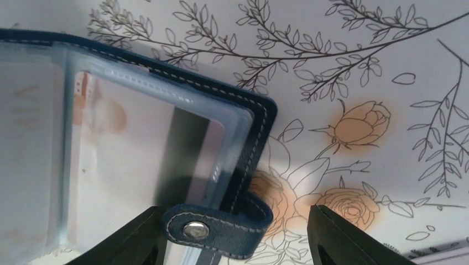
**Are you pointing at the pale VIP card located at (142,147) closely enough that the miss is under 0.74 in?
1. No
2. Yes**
1. No

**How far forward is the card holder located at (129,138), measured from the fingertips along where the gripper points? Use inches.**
0.3 in

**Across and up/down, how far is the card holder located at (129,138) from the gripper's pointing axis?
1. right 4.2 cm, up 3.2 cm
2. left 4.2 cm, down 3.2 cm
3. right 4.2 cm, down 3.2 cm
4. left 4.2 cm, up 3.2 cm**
4. left 4.2 cm, up 3.2 cm

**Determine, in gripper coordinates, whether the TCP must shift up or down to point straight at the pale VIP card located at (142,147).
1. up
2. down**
1. up

